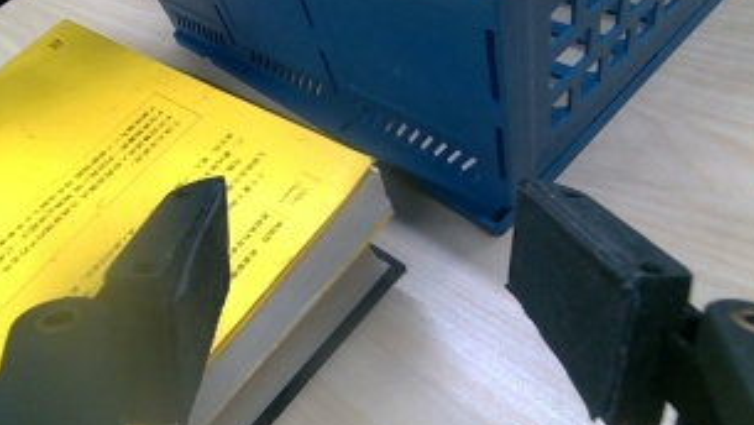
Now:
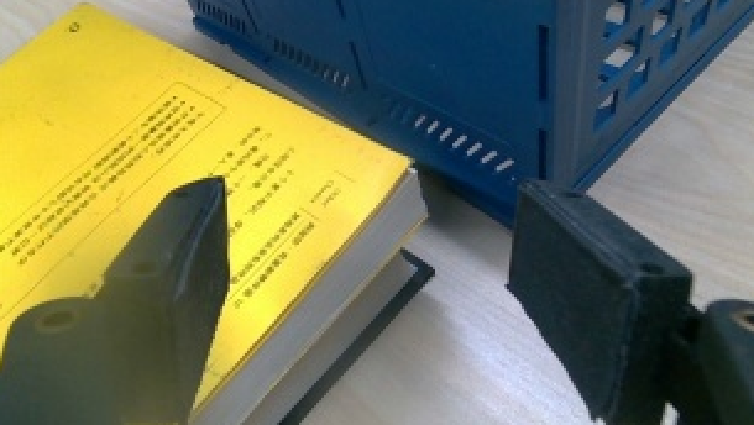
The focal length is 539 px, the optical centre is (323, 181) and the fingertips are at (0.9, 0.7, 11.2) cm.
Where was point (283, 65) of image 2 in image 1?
[260, 75]
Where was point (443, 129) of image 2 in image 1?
[411, 131]
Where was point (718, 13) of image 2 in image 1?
[666, 14]
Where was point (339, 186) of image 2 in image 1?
[306, 186]
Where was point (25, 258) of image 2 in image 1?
[10, 265]
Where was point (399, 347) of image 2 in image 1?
[372, 340]
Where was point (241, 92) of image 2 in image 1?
[215, 102]
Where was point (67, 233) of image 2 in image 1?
[50, 240]
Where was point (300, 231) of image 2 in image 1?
[269, 230]
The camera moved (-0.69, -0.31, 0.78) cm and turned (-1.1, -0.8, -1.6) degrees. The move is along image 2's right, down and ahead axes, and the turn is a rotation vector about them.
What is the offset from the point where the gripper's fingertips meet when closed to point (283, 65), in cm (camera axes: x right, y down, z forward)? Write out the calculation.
Match in image 1: (260, 75)
Lens distortion: small
Without the rotation = (260, 75) rotated by (1.1, 0.8, 1.6) degrees = (271, 63)
Parallax in x = 271 - 283 = -12 px
Pixels from centre = 271 - 323 = -52 px
Depth = (focal length · move right - pixels from centre · move ahead) / parallax = (539 · (-0.69) - (-52) · 0.78) / (-12) = (-371.91 - (-40.56)) / (-12) = -331.35 / (-12) = 27.6 cm
Right of the camera = (x - centre x) · depth / focal length = (283 - 323) · 27.6 / 539 = -2.0 cm
Down from the camera = (y - centre y) · depth / focal length = (65 - 181) · 27.6 / 539 = -5.9 cm
From the fingertips = (right, down, depth) - fingertips = (-2.0, -5.9, 27.6) - (0.9, 0.7, 11.2) = (-2.9, -6.6, 16.4) cm
Would closing now pinch that exact spot? no
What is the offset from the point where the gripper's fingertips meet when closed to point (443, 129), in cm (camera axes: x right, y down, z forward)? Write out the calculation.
Match in image 1: (411, 131)
Lens distortion: small
Without the rotation = (411, 131) rotated by (1.1, 0.8, 1.6) degrees = (420, 123)
Parallax in x = 420 - 443 = -23 px
Pixels from centre = 420 - 323 = 97 px
Depth = (focal length · move right - pixels from centre · move ahead) / parallax = (539 · (-0.69) - 97 · 0.78) / (-23) = (-371.91 - 75.66) / (-23) = -447.57 / (-23) = 19.5 cm
Right of the camera = (x - centre x) · depth / focal length = (443 - 323) · 19.5 / 539 = 4.3 cm
Down from the camera = (y - centre y) · depth / focal length = (129 - 181) · 19.5 / 539 = -1.9 cm
From the fingertips = (right, down, depth) - fingertips = (4.3, -1.9, 19.5) - (0.9, 0.7, 11.2) = (3.4, -2.6, 8.3) cm
Would closing now pinch that exact spot? no
